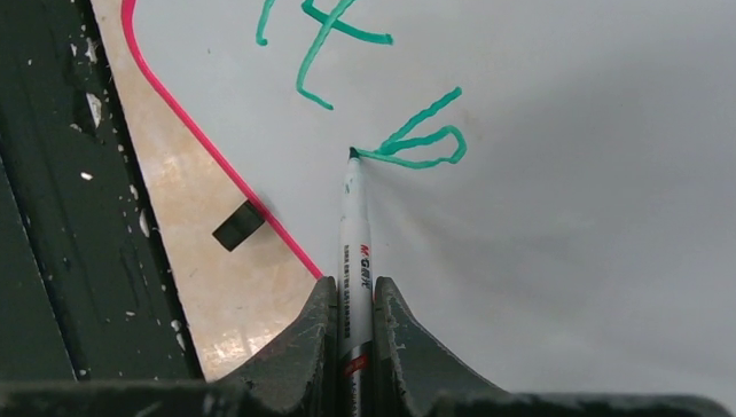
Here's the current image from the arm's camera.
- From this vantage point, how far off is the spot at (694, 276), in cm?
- ~13.1 cm
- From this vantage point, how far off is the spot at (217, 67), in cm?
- ~20.1 cm
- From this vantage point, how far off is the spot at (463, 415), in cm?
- ~3.2 cm
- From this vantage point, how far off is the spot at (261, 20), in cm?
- ~17.3 cm
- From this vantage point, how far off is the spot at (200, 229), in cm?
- ~26.9 cm
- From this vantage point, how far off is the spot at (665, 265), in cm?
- ~13.4 cm
